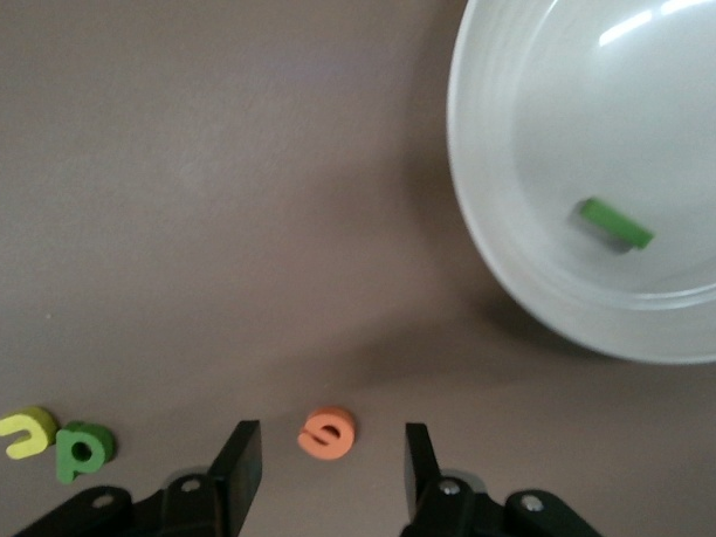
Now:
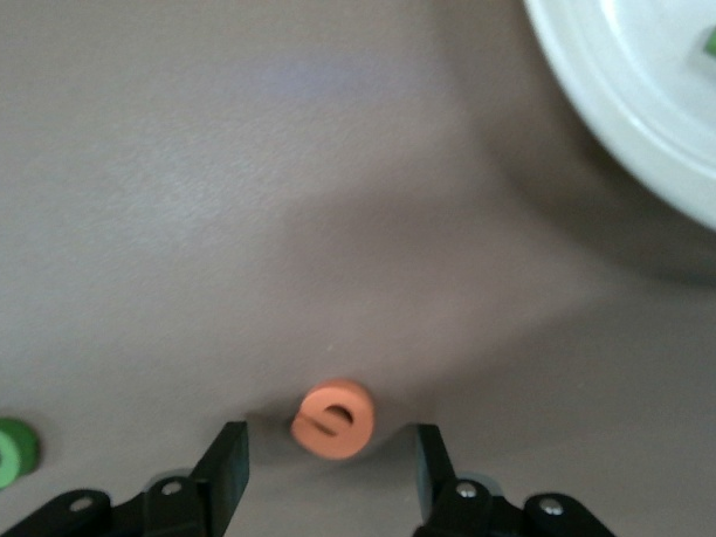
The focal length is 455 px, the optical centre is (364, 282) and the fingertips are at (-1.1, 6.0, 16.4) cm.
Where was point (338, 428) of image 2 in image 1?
[329, 440]
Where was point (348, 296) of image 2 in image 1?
[340, 352]
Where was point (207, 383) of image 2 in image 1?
[236, 407]
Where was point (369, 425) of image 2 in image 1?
[351, 438]
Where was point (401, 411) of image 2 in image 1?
[374, 429]
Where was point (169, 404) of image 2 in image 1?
[208, 421]
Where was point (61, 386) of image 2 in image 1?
[132, 404]
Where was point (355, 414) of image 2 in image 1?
[341, 431]
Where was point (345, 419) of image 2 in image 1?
[335, 434]
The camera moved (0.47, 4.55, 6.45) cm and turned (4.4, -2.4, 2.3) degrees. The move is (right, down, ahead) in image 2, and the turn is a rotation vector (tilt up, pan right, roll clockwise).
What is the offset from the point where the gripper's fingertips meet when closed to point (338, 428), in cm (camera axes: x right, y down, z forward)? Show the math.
In image 1: (329, 440)
Lens distortion: small
Corrected for the turn = (329, 440) rotated by (-4.4, 2.4, -2.3) degrees = (355, 481)
Shift in y = 481 − 428 = 53 px
Pixels from centre = 481 − 282 = 199 px
Depth = (focal length × move down − pixels from centre × move ahead) ÷ shift = (455 × 4.55 − 199 × 6.45) ÷ 53 = (2070.25 − 1283.55) ÷ 53 = 786.7 ÷ 53 = 14.8 cm
Right of the camera = (x − centre x) × depth ÷ focal length = (338 − 364) × 14.8 ÷ 455 = -0.8 cm
Down from the camera = (y − centre y) × depth ÷ focal length = (428 − 282) × 14.8 ÷ 455 = 4.7 cm
From the fingertips = (right, down, depth) − fingertips = (-0.8, 4.7, 14.8) − (-1.1, 6.0, 16.4) = (0.3, -1.3, -1.6) cm
Between the fingers? maybe
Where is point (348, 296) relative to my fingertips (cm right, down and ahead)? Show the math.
In image 1: (340, 352)
Lens distortion: small
Corrected for the turn = (340, 352) rotated by (-4.4, 2.4, -2.3) degrees = (362, 389)
Shift in y = 389 − 296 = 93 px
Pixels from centre = 389 − 282 = 107 px
Depth = (focal length × move down − pixels from centre × move ahead) ÷ shift = (455 × 4.55 − 107 × 6.45) ÷ 93 = (2070.25 − 690.15) ÷ 93 = 1380.1 ÷ 93 = 14.8 cm
Right of the camera = (x − centre x) × depth ÷ focal length = (348 − 364) × 14.8 ÷ 455 = -0.5 cm
Down from the camera = (y − centre y) × depth ÷ focal length = (296 − 282) × 14.8 ÷ 455 = 0.5 cm
From the fingertips = (right, down, depth) − fingertips = (-0.5, 0.5, 14.8) − (-1.1, 6.0, 16.4) = (0.6, -5.5, -1.6) cm
Between the fingers? no
